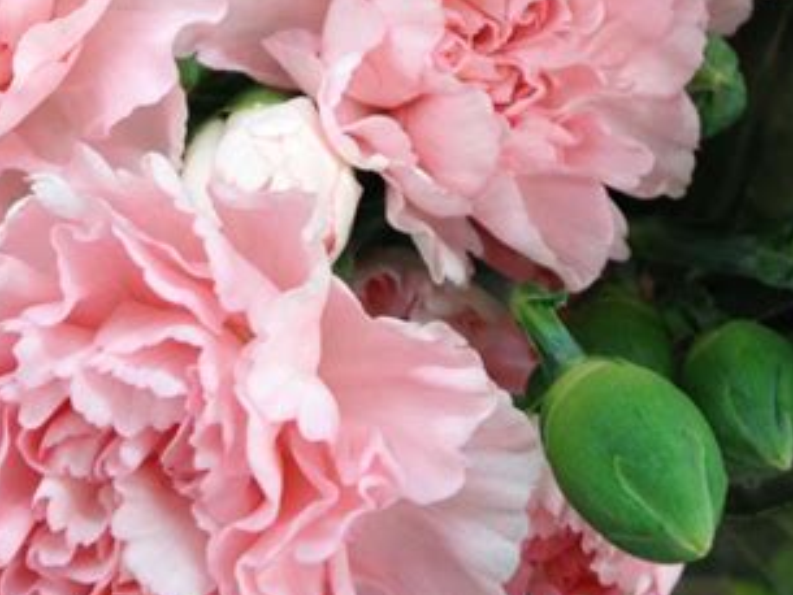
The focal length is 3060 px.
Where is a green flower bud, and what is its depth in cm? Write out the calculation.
Position in the image: (635, 458)
Edge pixels: (568, 370), (705, 554)
Span in the image = sqrt((705 - 568)**2 + (554 - 370)**2) = 229 px
True span ~ 2.4 cm
Depth = focal length * true span / span in the image = 3060 * 2.4 / 229 = 32.1 cm
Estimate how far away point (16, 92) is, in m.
0.314
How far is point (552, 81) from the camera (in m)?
0.325
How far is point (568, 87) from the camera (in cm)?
32.5
